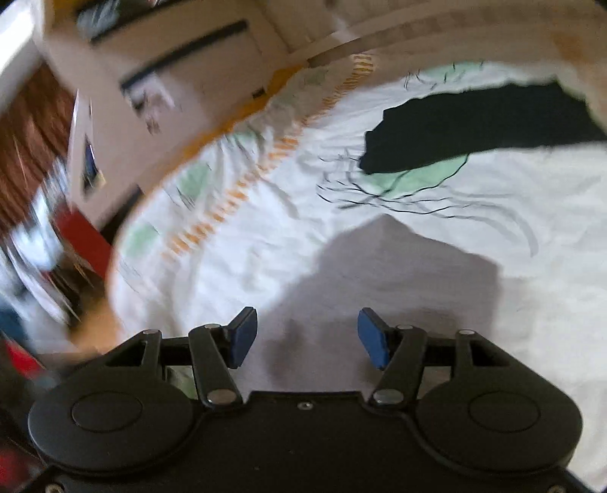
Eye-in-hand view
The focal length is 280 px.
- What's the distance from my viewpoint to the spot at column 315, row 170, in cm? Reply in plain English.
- I'd estimate 54.9 cm.
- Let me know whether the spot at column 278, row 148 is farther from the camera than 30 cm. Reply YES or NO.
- YES
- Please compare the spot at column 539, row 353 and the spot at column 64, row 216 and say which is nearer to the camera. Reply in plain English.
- The nearer one is the spot at column 539, row 353.
